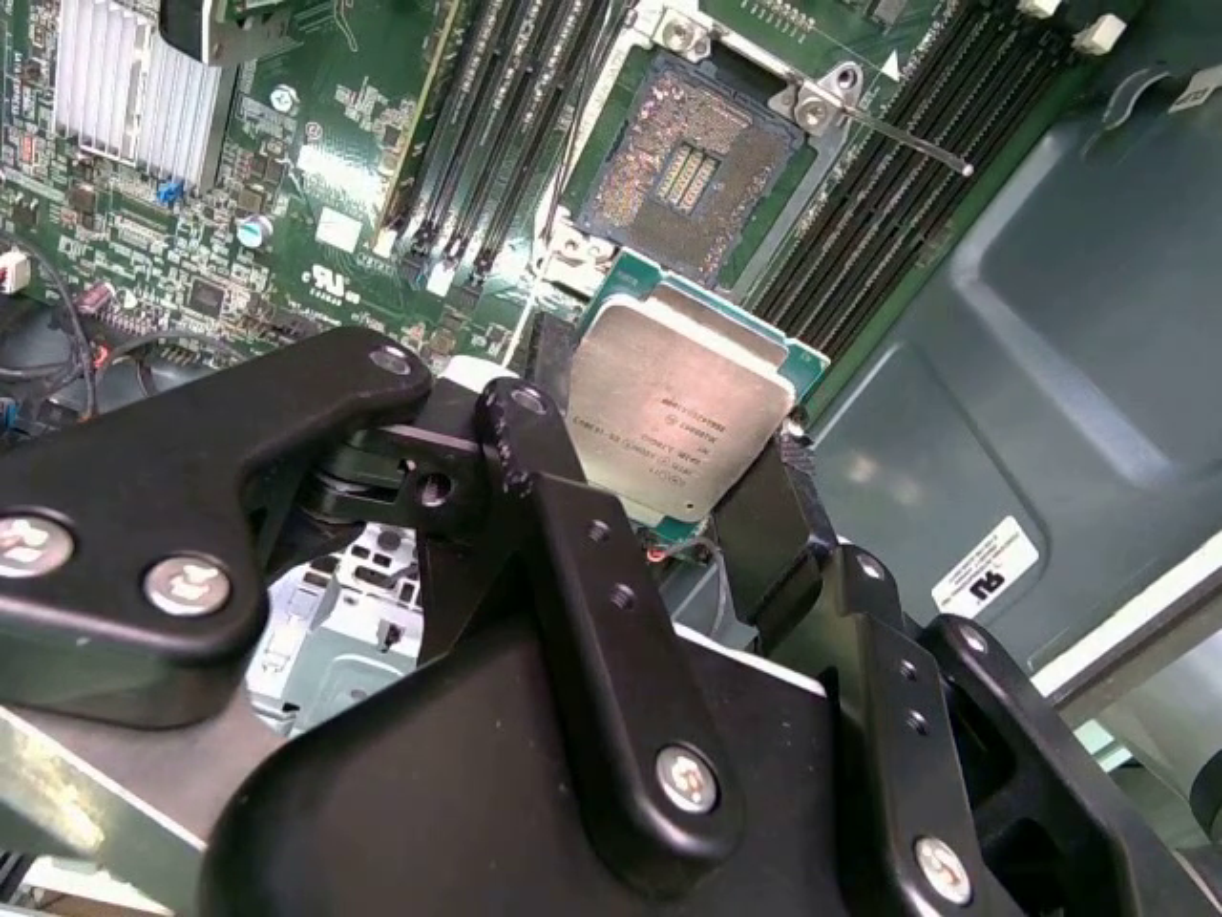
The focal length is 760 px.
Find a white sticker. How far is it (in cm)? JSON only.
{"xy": [995, 564], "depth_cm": 18.4}
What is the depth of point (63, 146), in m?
0.237
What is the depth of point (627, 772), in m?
0.060
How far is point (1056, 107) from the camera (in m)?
0.225
